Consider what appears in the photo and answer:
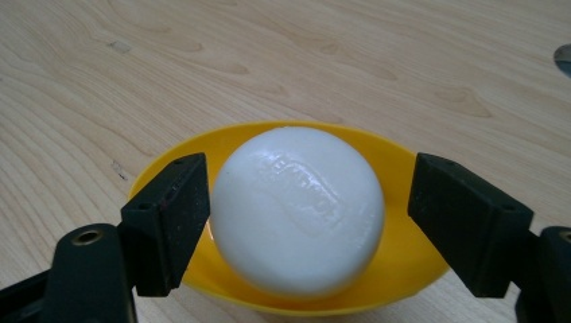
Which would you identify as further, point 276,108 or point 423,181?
point 276,108

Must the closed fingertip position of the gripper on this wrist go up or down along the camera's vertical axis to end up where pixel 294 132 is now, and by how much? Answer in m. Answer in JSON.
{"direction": "up", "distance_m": 0.018}

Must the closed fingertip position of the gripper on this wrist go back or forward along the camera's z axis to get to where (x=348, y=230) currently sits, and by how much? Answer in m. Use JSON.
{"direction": "back", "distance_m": 0.017}

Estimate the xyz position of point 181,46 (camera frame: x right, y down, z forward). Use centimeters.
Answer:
(-8.7, -9.6, 24.4)

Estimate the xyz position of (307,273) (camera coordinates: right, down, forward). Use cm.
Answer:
(0.7, 3.5, 9.1)

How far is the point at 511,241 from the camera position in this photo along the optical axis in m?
0.065

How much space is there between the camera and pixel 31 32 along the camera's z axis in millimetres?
263

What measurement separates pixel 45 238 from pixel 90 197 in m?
0.031

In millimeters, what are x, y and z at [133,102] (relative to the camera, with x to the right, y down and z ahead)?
(-111, -43, 214)

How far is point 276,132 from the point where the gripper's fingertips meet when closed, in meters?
0.022

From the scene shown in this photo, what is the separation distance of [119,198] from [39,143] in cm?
8.1

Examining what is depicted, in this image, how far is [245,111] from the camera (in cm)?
20.6

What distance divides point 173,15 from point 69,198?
182 millimetres

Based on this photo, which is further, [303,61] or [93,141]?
[303,61]

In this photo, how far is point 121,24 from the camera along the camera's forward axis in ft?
0.862

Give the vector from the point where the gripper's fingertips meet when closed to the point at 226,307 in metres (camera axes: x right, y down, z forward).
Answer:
(-0.037, 0.065, 0.030)

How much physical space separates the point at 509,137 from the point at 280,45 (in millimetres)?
177

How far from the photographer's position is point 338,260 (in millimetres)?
92

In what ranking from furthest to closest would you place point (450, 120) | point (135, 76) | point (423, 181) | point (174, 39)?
point (174, 39)
point (135, 76)
point (450, 120)
point (423, 181)

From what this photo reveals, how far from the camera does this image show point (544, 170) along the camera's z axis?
175 mm

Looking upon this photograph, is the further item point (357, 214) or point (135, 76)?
point (135, 76)

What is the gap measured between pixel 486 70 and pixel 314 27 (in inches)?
5.43

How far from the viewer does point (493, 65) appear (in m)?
0.220

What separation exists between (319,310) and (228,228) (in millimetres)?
42

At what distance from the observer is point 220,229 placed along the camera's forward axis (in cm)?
8.8

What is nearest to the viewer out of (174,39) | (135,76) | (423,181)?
(423,181)

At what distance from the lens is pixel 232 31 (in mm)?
251
